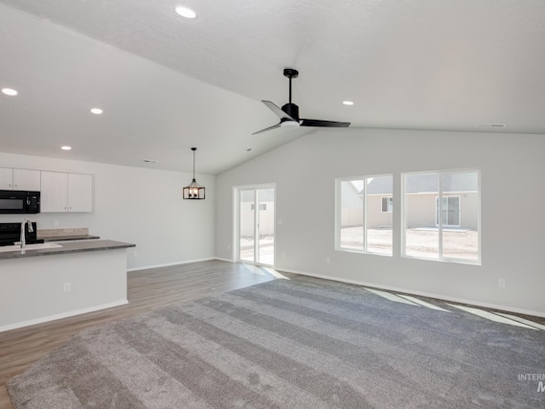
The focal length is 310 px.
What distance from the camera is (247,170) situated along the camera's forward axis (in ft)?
26.6

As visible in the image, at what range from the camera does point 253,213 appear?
819cm

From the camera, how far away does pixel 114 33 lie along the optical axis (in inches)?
101

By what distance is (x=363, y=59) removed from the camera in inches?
97.0

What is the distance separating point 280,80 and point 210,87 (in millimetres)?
1151

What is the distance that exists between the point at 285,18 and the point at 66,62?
248 cm

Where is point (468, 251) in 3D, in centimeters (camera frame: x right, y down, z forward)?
(312, 74, 478)

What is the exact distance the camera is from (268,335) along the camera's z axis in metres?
3.57

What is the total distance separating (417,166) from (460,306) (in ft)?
7.67

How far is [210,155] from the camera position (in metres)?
7.07

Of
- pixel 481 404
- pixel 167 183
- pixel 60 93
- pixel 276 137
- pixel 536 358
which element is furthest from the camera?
pixel 167 183

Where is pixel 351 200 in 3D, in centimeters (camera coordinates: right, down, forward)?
(163, -8, 632)

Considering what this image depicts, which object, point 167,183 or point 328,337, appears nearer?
point 328,337

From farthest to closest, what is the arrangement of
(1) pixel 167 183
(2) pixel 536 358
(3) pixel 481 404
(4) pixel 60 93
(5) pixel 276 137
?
1. (1) pixel 167 183
2. (5) pixel 276 137
3. (4) pixel 60 93
4. (2) pixel 536 358
5. (3) pixel 481 404

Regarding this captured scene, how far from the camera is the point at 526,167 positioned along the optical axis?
4191 millimetres

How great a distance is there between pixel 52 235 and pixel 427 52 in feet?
23.0

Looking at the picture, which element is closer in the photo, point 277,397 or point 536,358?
point 277,397

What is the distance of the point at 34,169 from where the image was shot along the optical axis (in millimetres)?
6007

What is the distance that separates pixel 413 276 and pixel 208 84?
4.49 meters

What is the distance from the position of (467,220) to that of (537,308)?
1467 mm

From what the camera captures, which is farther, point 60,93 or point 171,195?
point 171,195

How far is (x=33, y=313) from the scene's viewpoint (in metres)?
4.08

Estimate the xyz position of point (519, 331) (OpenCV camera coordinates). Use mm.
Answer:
(2972, 1530, 3595)
